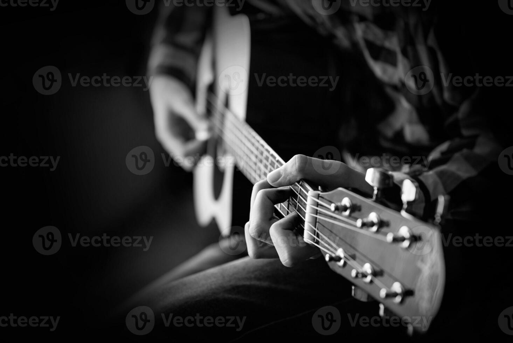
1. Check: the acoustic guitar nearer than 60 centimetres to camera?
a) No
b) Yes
a
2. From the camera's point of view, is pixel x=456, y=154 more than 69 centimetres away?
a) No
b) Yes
b
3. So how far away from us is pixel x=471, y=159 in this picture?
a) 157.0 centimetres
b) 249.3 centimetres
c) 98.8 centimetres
c
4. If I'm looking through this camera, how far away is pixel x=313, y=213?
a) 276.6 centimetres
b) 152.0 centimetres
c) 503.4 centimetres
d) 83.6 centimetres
d
